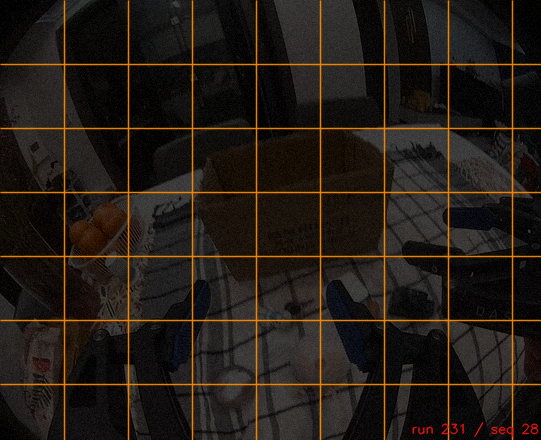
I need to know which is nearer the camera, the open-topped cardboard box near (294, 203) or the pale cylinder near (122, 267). open-topped cardboard box
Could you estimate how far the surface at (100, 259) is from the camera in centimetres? 35
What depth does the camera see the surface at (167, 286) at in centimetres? 34
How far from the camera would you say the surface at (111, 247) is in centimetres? 36
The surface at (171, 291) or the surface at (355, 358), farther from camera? surface at (171, 291)
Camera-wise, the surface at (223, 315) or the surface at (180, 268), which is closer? surface at (223, 315)
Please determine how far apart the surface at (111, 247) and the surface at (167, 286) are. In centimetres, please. 17
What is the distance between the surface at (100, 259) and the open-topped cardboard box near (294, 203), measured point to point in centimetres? 43
